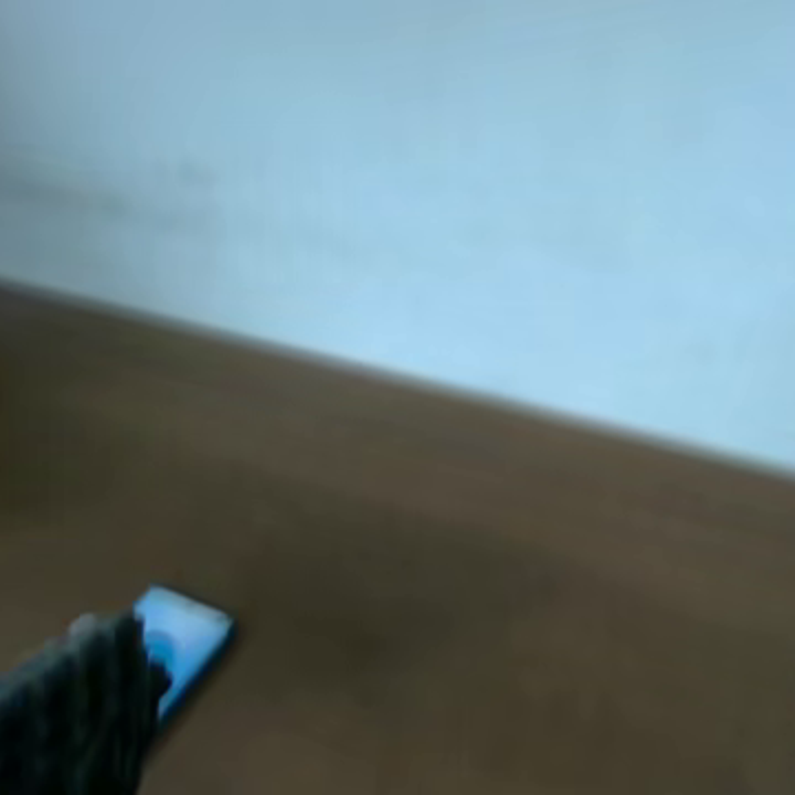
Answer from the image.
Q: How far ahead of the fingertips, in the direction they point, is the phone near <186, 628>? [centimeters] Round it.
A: 29 centimeters
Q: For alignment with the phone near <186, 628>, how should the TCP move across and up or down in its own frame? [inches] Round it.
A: 8 inches left; 10 inches down
